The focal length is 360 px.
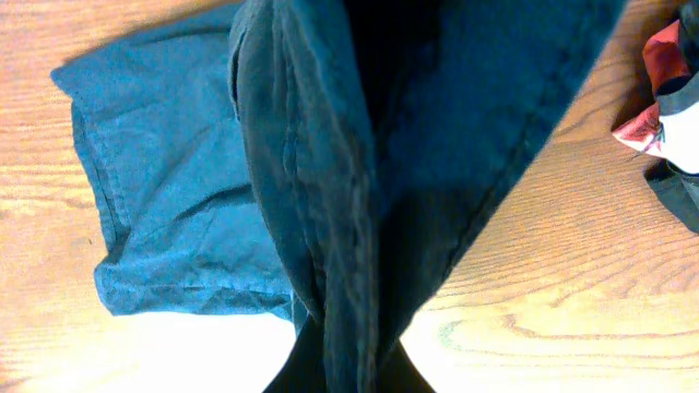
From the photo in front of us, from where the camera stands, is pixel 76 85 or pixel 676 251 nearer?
pixel 76 85

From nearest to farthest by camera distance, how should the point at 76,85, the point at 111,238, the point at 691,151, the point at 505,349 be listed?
the point at 691,151
the point at 76,85
the point at 111,238
the point at 505,349

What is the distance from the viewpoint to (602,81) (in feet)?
1.139

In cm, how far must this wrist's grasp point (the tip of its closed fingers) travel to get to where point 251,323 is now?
33.4

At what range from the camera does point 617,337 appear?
15.62 inches

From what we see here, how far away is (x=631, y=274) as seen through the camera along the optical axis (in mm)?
383

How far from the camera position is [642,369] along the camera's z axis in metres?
0.404

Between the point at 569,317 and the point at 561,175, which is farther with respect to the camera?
the point at 569,317

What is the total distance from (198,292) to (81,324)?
0.145 meters

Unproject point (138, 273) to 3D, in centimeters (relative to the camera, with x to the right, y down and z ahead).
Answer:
(-22.0, 8.3, 37.1)

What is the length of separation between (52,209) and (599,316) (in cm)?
60.4

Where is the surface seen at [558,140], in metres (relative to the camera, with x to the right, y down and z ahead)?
(0.215, -0.055, 0.357)

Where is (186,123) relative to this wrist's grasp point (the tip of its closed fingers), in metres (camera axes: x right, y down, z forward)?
(-0.158, -0.105, 0.253)

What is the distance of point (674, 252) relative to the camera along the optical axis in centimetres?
37.9

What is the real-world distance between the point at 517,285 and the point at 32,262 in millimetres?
527

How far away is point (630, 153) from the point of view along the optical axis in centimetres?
36.0

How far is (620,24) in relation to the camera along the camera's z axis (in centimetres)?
33.8

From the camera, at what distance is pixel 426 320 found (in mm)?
392

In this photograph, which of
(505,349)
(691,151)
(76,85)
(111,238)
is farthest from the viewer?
(505,349)

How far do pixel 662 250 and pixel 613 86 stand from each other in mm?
186

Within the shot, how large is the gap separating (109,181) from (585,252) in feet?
1.667

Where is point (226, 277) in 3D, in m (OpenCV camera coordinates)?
(-0.125, 0.087, 0.370)

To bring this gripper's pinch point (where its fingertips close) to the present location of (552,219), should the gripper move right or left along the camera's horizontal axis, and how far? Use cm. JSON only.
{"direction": "right", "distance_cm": 21.8}

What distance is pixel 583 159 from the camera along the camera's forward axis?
36.1cm

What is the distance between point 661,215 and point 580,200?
0.297 ft

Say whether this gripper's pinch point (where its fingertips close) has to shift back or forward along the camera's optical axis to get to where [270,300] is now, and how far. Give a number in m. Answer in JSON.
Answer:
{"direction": "forward", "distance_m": 0.284}

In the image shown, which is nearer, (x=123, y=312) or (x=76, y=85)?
(x=76, y=85)
